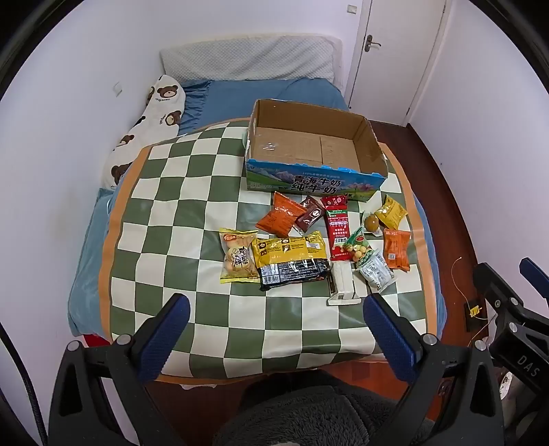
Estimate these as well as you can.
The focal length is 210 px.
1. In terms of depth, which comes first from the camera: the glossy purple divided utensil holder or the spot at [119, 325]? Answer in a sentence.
This photo doesn't show any glossy purple divided utensil holder.
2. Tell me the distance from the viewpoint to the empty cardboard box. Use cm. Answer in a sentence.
Seen from the camera, the empty cardboard box lies at a depth of 61.1 centimeters.
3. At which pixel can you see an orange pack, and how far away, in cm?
[280, 216], 57.8 centimeters
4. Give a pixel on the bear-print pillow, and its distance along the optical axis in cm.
[151, 120], 111.5 centimeters
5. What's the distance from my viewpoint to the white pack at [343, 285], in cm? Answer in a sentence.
The distance from the camera to the white pack at [343, 285] is 48.5 centimeters.
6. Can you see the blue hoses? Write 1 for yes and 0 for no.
0
